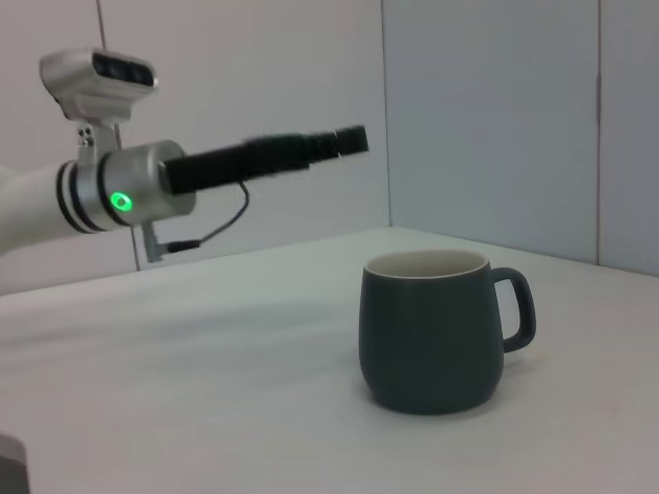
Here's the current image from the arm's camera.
pixel [440, 226] observed depth - 958 millimetres.
the cup z-depth - 382 millimetres.
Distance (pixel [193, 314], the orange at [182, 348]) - No orange visible.
pixel [200, 298] camera distance - 711 millimetres.
